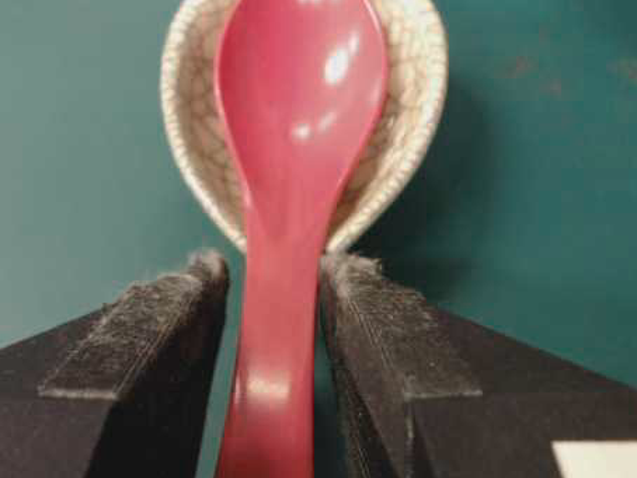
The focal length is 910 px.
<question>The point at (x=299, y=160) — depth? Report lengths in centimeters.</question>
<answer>Approximately 19.3 cm.</answer>
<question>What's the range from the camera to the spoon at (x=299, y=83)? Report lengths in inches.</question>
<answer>Approximately 8.1 in.</answer>
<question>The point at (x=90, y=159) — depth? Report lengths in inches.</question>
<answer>About 8.6 in from the camera.</answer>
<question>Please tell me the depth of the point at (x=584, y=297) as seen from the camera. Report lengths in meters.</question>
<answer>Maybe 0.200 m.</answer>
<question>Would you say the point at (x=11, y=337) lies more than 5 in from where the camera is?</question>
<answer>yes</answer>
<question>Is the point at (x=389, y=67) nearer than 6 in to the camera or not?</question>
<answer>no</answer>
